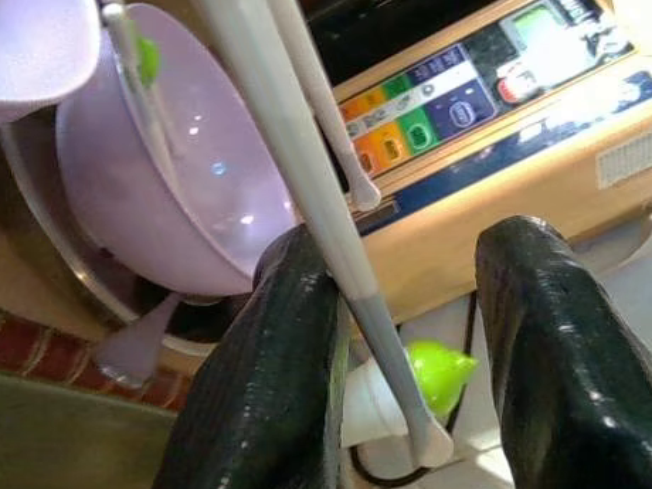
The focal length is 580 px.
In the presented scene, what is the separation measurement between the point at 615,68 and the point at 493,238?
11.00 inches

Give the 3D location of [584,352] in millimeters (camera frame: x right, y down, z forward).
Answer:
(29, 12, 62)

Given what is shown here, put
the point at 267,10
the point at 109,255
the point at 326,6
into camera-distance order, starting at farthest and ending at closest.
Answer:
the point at 326,6 → the point at 109,255 → the point at 267,10

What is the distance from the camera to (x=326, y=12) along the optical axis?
44.1 cm

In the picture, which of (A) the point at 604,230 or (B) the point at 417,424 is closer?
(B) the point at 417,424

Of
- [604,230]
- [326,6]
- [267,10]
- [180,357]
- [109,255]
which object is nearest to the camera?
[267,10]

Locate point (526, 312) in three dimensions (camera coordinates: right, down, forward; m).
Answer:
(0.026, 0.009, 0.072)

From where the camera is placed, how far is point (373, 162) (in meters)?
0.355

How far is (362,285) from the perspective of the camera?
0.078m

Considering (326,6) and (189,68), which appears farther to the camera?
(326,6)

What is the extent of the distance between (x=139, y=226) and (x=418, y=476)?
29.2 centimetres

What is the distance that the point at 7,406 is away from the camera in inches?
8.88

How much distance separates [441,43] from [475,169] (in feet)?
0.342

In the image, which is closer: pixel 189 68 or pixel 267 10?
pixel 267 10

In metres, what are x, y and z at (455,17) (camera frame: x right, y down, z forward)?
(0.089, -0.157, 0.379)

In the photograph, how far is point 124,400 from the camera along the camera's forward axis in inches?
10.23

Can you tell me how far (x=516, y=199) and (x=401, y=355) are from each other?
25.9cm

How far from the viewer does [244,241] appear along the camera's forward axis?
304 mm

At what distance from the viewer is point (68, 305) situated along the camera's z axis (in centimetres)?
23.2

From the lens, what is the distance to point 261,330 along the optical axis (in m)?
0.069

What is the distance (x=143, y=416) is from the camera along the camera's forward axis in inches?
10.93

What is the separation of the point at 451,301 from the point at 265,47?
0.420 m

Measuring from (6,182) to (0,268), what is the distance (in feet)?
0.121
